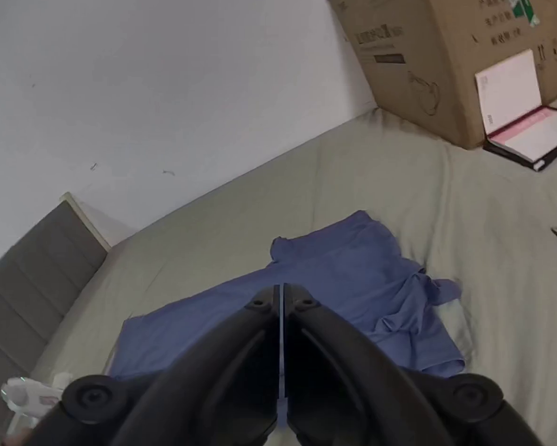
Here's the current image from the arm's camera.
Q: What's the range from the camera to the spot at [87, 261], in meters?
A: Around 1.111 m.
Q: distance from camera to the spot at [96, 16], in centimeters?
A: The camera is 71.2 cm from the spot at [96, 16].
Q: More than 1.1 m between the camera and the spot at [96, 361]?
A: no
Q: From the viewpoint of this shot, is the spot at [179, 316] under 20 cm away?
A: no
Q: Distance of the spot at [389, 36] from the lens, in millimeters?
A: 543 mm or so.
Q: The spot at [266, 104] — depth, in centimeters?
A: 97.4 cm from the camera.
